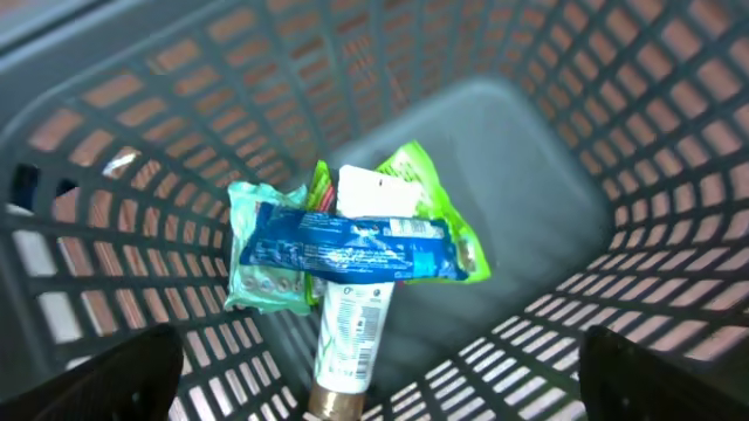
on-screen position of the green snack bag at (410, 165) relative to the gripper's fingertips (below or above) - Above.
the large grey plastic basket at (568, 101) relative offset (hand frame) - 18.4cm right, 0.8cm up, 30.0cm forward.
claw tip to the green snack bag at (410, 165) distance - 27.1cm.
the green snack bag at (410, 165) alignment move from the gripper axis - 3.2cm right, 4.5cm down.
